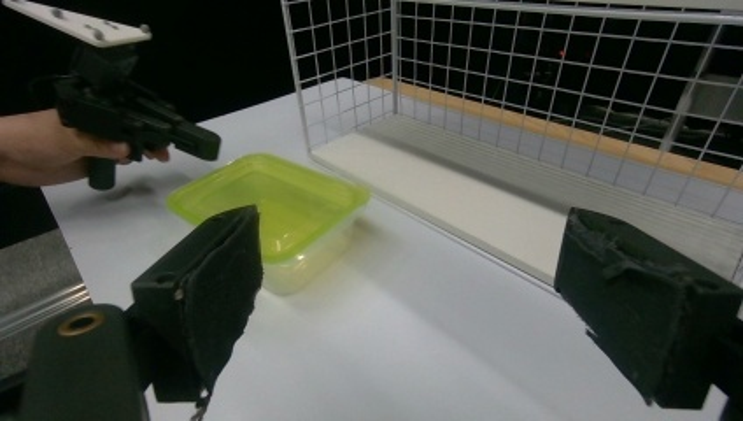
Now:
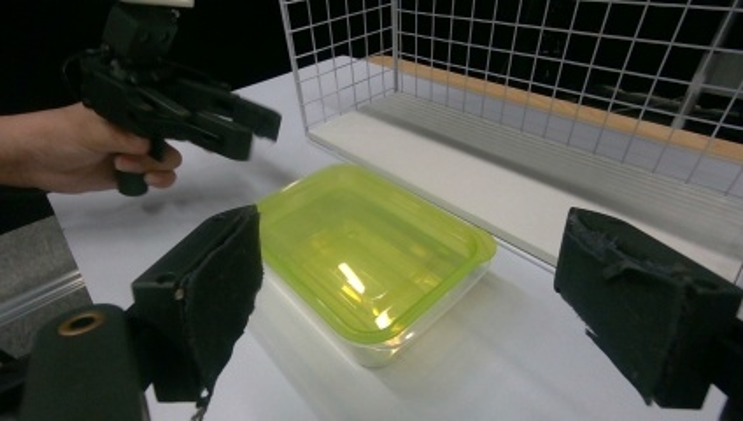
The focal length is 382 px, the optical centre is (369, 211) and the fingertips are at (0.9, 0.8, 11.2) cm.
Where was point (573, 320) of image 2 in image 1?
[572, 321]
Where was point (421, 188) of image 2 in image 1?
[421, 209]
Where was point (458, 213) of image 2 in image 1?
[458, 234]
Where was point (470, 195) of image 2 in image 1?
[469, 216]
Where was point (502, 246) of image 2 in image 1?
[499, 265]
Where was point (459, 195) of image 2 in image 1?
[459, 216]
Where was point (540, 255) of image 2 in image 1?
[537, 274]
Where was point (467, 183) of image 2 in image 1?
[465, 204]
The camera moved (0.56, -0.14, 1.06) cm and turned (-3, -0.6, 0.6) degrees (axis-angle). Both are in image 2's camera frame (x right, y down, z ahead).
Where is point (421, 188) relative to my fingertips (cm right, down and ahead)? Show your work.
Same point in image 1: (421, 209)
Lens distortion: small
With the camera's turn undone = (421, 209) rotated by (3, 0.6, -0.6) degrees = (425, 188)
Shift in x = 425 - 421 = 4 px, too small to triangulate
Estimated depth ≈ 34.2 cm
Right of the camera = (x - centre x) × depth / focal length = (421 - 369) × 34.2 / 382 = 4.7 cm
Down from the camera = (y - centre y) × depth / focal length = (188 - 211) × 34.2 / 382 = -2.1 cm
Offset = (right, down, depth) - fingertips = (4.7, -2.1, 34.2) - (0.9, 0.8, 11.2) = (3.8, -2.9, 23.0) cm
Between the fingers? no
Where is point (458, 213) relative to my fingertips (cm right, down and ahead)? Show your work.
Same point in image 1: (458, 234)
Lens distortion: small
With the camera's turn undone = (458, 234) rotated by (3, 0.6, -0.6) degrees = (462, 213)
Shift in x = 462 - 458 = 4 px, too small to triangulate
Estimated depth ≈ 32.0 cm
Right of the camera = (x - centre x) × depth / focal length = (458 - 369) × 32.0 / 382 = 7.5 cm
Down from the camera = (y - centre y) × depth / focal length = (213 - 211) × 32.0 / 382 = 0.2 cm
Offset = (right, down, depth) - fingertips = (7.5, 0.2, 32.0) - (0.9, 0.8, 11.2) = (6.6, -0.6, 20.8) cm
Between the fingers? no
